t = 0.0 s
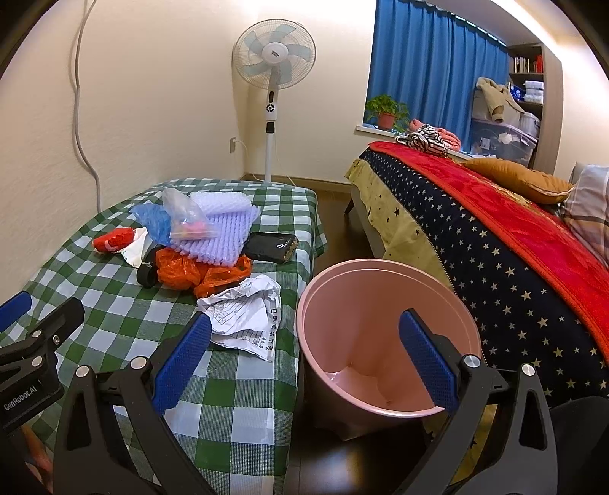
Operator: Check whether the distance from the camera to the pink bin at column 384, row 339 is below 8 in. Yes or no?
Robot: no
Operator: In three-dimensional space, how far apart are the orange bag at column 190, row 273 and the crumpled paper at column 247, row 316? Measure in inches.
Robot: 3.5 in
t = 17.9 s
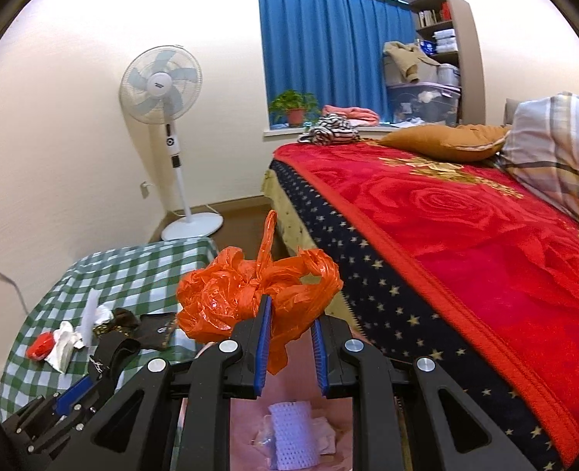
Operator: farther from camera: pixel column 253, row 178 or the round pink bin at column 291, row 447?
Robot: pixel column 253, row 178
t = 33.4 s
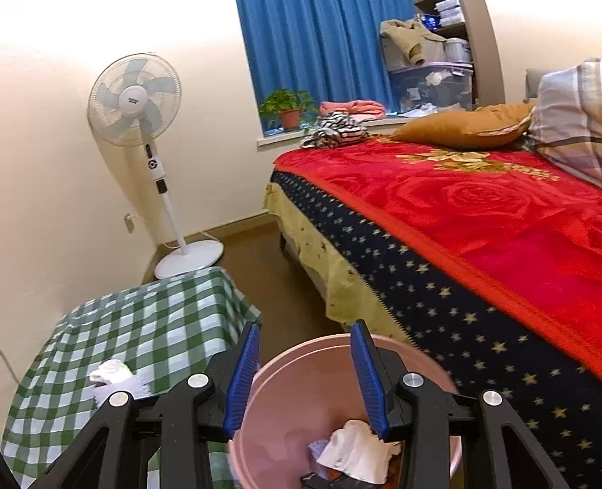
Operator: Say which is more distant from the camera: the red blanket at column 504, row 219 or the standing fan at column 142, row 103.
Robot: the standing fan
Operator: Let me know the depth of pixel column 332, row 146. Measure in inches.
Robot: 35.2 in
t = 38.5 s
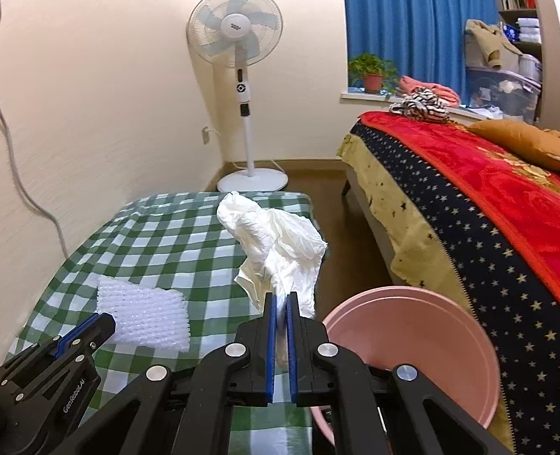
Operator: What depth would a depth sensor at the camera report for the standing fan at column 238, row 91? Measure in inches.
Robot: 45.2 in
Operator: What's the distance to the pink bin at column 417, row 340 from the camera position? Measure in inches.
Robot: 12.9 in
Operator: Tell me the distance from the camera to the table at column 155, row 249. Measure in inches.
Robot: 16.8 in
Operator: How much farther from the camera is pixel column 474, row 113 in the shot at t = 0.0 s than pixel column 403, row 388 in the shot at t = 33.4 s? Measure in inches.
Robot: 59.9 in
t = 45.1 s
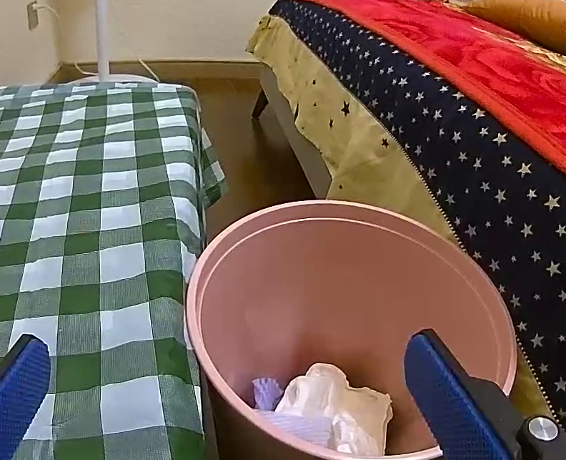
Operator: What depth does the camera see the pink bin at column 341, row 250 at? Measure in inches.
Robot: 16.5 in
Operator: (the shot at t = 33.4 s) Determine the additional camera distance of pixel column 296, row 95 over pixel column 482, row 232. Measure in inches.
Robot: 57.2 in
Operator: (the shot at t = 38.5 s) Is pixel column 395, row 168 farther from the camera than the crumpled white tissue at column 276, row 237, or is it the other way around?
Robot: pixel column 395, row 168
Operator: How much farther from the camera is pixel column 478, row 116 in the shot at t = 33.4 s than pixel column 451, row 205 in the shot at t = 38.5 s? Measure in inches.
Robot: 10.9 in
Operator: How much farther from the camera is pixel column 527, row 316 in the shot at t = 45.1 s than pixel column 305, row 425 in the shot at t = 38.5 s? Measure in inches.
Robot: 4.4 in
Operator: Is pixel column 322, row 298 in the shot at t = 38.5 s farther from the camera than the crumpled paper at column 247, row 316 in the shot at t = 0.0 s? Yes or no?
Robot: yes
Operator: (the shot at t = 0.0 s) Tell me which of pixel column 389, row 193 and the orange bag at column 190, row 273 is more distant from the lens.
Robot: pixel column 389, row 193
